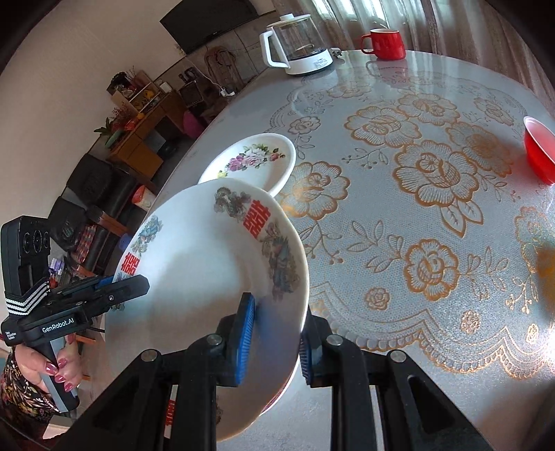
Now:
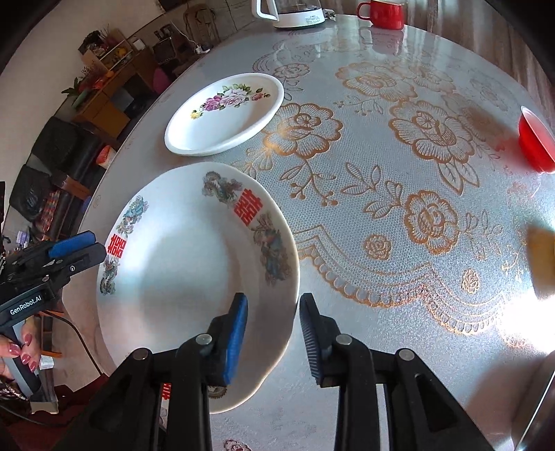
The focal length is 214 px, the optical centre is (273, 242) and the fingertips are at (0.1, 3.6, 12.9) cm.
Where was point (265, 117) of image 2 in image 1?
[282, 178]
